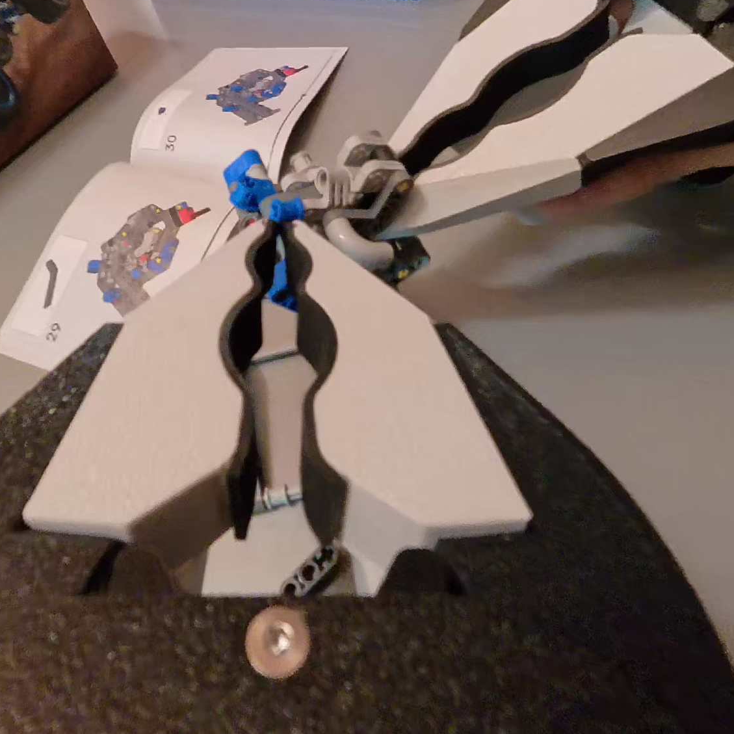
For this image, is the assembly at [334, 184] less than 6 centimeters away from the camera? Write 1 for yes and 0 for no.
0
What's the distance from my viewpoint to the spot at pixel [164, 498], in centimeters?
6.7 centimeters or so.
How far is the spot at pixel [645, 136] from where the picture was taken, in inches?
Depth: 5.5 inches.
